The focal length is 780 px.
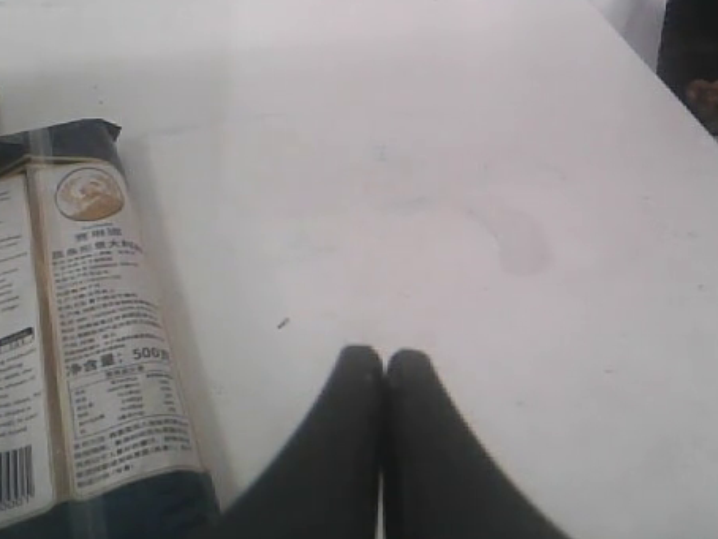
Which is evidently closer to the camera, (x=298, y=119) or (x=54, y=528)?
(x=54, y=528)

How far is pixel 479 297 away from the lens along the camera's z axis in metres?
0.36

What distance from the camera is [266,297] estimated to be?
1.213 ft

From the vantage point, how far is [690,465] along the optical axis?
0.29m

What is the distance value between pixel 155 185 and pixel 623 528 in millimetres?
298

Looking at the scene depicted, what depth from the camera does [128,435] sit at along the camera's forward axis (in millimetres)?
289

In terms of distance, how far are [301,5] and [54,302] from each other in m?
0.39

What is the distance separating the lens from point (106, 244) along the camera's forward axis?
363mm

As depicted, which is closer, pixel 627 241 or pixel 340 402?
pixel 340 402

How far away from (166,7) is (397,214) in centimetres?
35.6

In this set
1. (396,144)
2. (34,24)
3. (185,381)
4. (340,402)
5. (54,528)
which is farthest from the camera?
(34,24)

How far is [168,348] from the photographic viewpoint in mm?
329

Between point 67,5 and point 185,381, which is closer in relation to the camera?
point 185,381

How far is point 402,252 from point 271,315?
7.4cm

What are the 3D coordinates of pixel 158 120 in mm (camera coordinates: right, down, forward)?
(-128, -95, 499)

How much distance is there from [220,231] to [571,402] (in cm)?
19.7

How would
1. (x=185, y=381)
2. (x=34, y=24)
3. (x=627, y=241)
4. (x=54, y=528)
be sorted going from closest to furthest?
(x=54, y=528), (x=185, y=381), (x=627, y=241), (x=34, y=24)

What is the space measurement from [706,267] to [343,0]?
398 millimetres

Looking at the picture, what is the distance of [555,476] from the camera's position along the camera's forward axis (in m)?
0.29

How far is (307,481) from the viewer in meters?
0.08

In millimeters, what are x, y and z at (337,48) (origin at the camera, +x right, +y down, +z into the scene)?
(-16, -166, 572)

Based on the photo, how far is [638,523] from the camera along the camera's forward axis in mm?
274

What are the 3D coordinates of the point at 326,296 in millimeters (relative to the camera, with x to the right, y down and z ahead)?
(-15, 12, 369)
